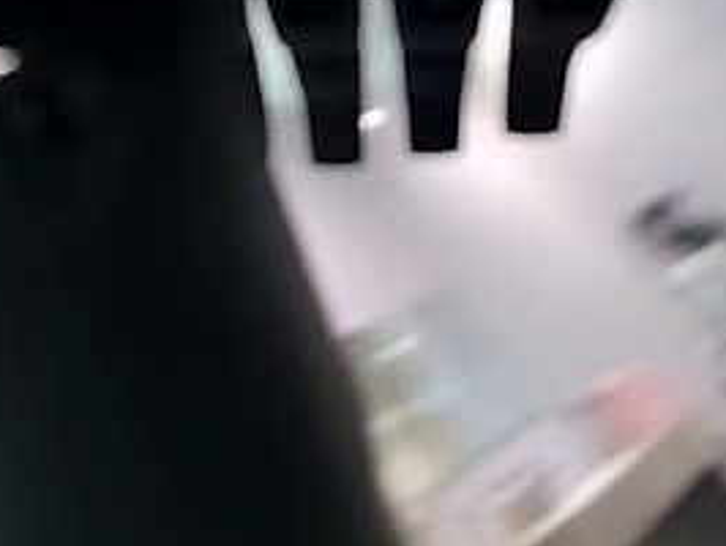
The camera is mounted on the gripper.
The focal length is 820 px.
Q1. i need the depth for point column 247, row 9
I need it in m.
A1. 0.116 m

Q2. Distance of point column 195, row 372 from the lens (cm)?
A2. 16.7 cm

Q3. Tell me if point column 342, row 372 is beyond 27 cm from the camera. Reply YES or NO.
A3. NO

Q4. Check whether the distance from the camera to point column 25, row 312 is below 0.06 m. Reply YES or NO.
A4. NO

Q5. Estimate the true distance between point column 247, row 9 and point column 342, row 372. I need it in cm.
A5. 9.8 cm

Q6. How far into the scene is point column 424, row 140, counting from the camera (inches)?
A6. 6.0 in

